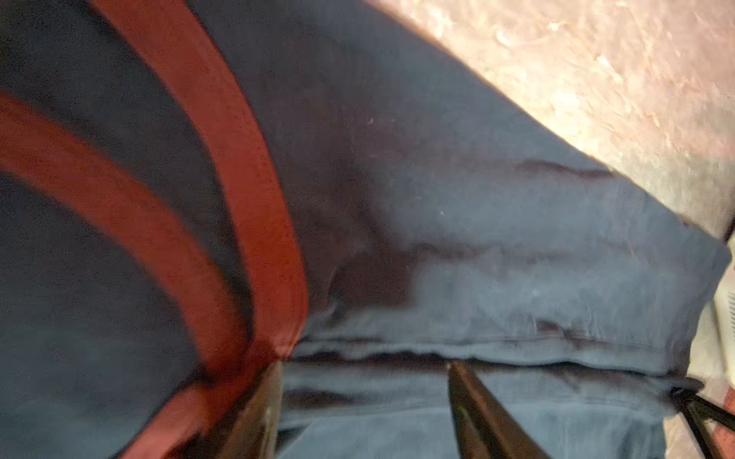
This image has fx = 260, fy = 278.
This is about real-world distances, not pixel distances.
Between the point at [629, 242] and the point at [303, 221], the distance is 26.3 cm.
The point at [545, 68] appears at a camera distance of 15.1 cm.
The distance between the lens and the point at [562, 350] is 16.8 cm.
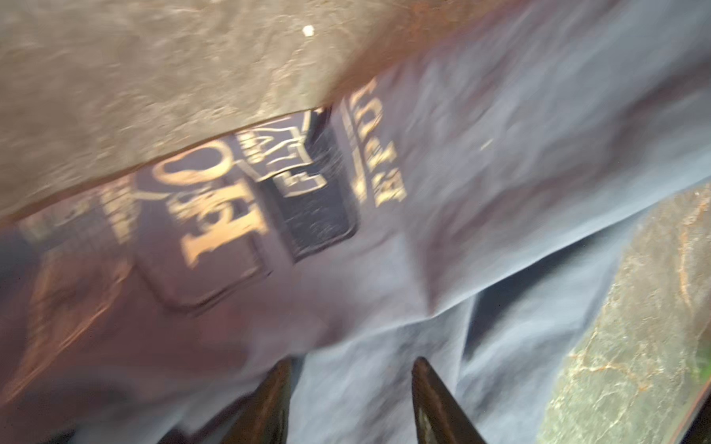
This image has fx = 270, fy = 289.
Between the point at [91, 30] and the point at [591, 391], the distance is 43.4 cm.
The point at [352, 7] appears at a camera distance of 20.5 cm.
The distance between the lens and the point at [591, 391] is 22.6 cm.
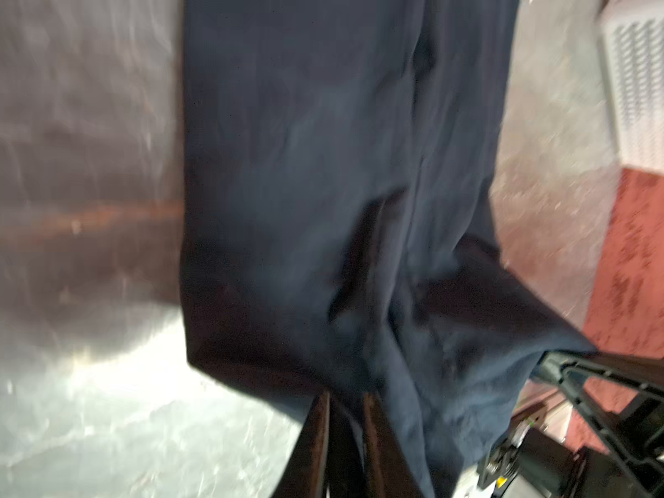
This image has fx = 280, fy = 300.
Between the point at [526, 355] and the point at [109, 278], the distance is 23.5 cm.
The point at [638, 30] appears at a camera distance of 31.1 cm.
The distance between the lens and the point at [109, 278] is 11.9 cm.
